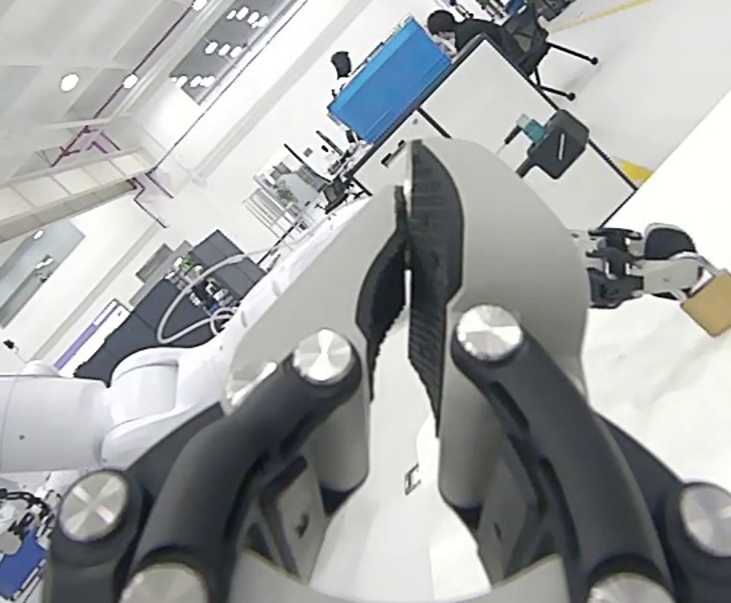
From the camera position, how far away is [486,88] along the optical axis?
2.289 m

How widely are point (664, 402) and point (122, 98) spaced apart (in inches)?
264.17

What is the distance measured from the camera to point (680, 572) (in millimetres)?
71

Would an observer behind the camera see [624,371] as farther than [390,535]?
No

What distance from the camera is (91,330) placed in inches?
247.32

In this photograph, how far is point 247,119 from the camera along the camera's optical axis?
611.3 centimetres

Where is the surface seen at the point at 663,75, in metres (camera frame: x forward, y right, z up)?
(3.176, 1.613, 1.193)

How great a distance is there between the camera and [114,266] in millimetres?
6246

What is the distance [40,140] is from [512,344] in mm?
6754

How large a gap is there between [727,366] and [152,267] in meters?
6.287

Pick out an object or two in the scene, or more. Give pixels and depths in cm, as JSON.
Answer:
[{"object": "lock", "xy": [722, 303], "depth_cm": 47.6}]

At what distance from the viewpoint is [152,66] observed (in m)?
6.193

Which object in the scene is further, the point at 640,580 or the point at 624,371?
the point at 624,371

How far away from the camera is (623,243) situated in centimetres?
48.3

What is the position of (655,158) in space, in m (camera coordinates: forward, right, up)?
(2.628, 1.266, 0.612)

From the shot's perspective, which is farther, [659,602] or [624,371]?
[624,371]

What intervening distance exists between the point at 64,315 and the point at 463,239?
22.386 ft

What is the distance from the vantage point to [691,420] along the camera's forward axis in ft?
1.488
